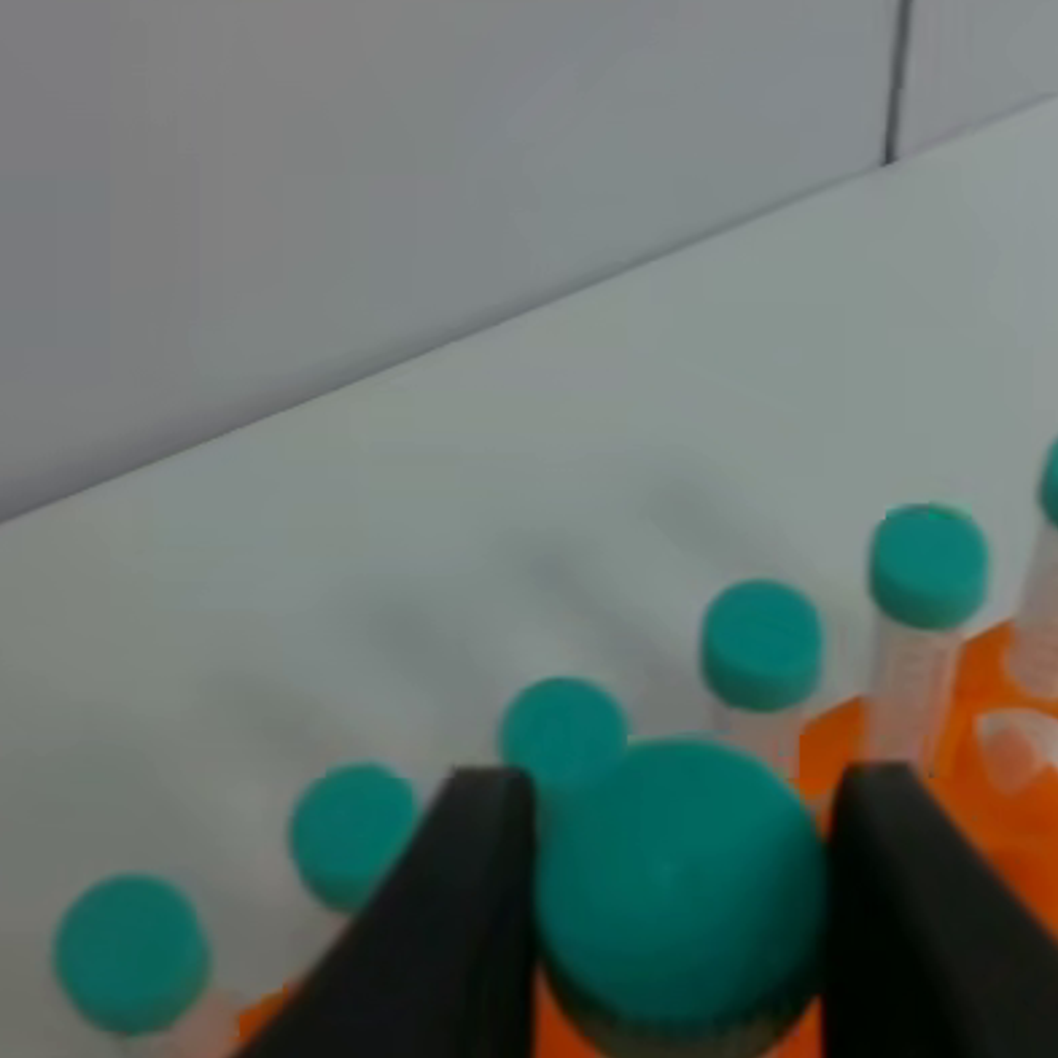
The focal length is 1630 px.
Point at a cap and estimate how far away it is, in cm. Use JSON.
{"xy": [127, 946], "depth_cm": 22.2}
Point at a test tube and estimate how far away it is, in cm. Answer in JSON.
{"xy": [763, 639], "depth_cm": 26.1}
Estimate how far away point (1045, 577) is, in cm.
30.9
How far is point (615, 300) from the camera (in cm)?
48.5
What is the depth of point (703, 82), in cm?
45.6
